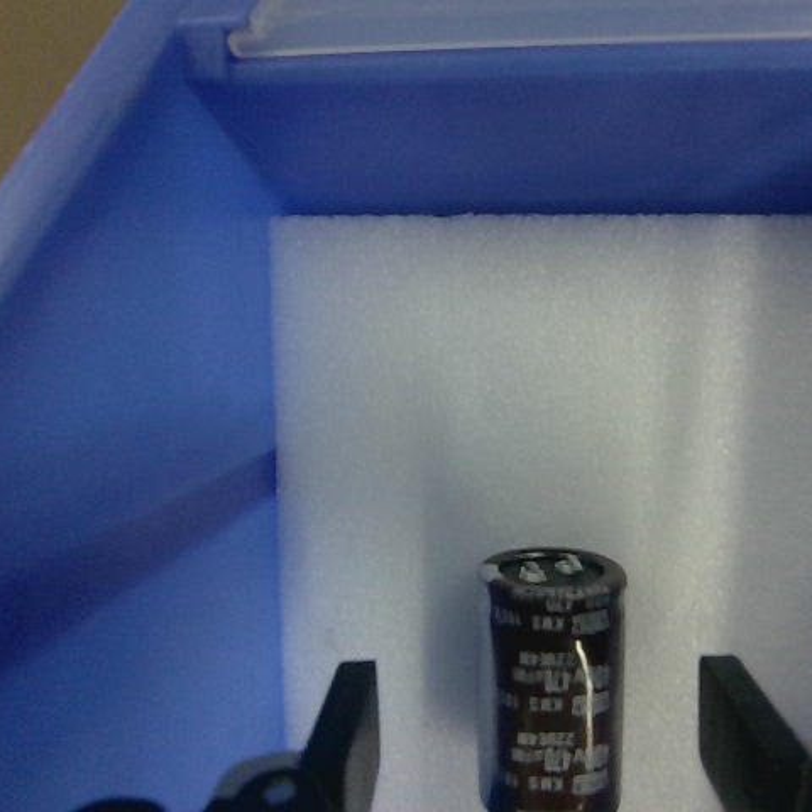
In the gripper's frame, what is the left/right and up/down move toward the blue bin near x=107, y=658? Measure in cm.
Just 7.4 centimeters to the left and 2.0 centimeters up.

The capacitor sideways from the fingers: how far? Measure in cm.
Probably 0.2 centimeters to the right.

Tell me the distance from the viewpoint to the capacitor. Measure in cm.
I'd say 15.1 centimeters.

